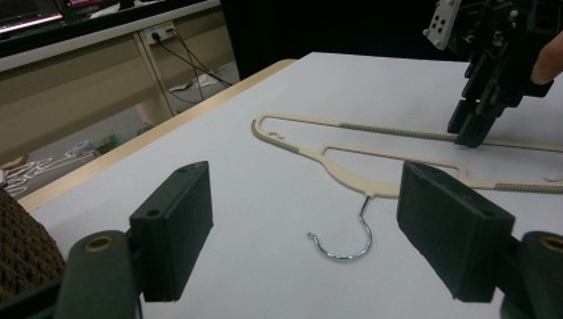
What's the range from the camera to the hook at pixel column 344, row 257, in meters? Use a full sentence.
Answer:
From the viewpoint of this photo, the hook at pixel column 344, row 257 is 0.231 m away.
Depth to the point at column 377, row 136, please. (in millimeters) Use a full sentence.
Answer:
From where the picture was taken, the point at column 377, row 136 is about 361 mm away.
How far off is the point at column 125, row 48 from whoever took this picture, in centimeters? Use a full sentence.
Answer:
In this image, the depth of the point at column 125, row 48 is roughly 147.1 cm.
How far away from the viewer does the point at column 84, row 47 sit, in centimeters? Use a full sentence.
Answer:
In camera coordinates, the point at column 84, row 47 has a depth of 135.1 cm.
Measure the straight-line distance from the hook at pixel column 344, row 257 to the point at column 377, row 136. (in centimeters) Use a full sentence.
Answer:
Between the hook at pixel column 344, row 257 and the point at column 377, row 136, the distance is 18.3 cm.
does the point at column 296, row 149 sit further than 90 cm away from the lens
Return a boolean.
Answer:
False
